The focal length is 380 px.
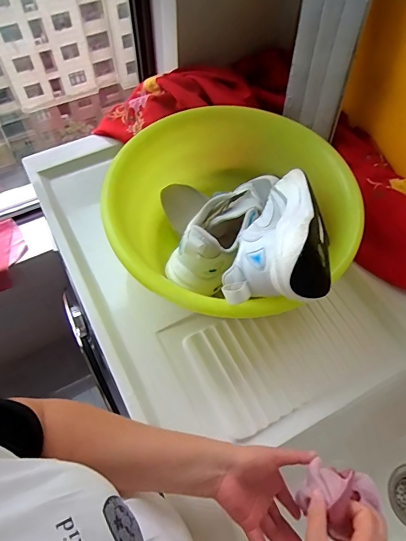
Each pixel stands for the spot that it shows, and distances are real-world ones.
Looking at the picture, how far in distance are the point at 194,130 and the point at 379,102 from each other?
365 mm

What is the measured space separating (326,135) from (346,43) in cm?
16.5

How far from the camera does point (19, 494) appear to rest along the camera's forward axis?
0.825 feet

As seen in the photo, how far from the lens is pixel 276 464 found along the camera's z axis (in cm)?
45.4

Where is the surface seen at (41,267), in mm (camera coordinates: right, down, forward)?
(-463, -8, 1094)

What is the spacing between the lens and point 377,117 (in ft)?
2.445

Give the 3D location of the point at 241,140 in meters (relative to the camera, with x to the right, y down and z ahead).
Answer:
(0.071, -0.240, 0.707)

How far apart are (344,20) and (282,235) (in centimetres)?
41.1

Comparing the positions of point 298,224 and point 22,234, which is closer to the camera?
point 298,224

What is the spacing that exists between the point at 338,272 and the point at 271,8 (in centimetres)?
86.0

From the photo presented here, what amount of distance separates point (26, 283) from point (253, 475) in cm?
89.6

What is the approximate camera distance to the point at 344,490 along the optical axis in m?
0.388

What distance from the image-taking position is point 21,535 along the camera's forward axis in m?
0.223

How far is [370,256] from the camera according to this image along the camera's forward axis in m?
0.674

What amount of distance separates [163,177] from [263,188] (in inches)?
7.33

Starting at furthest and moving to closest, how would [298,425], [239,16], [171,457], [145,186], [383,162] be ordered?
[239,16]
[383,162]
[145,186]
[298,425]
[171,457]

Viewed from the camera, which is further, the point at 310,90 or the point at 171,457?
the point at 310,90

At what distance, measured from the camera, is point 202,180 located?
0.750 meters

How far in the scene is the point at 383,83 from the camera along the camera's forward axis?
0.711m

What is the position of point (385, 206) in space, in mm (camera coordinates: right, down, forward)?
(331, -117, 692)

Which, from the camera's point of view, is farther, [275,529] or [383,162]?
[383,162]

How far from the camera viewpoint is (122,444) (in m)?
0.427

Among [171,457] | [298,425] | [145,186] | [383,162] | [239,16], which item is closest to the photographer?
[171,457]
